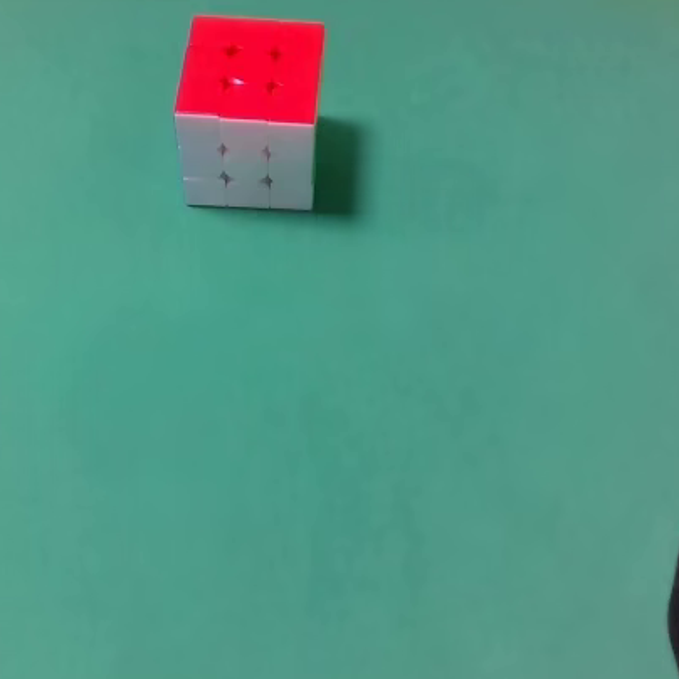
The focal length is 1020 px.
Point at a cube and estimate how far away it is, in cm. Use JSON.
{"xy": [252, 71], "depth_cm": 40.7}
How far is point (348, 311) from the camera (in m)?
0.41
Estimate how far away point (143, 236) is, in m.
0.44
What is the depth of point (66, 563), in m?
0.36
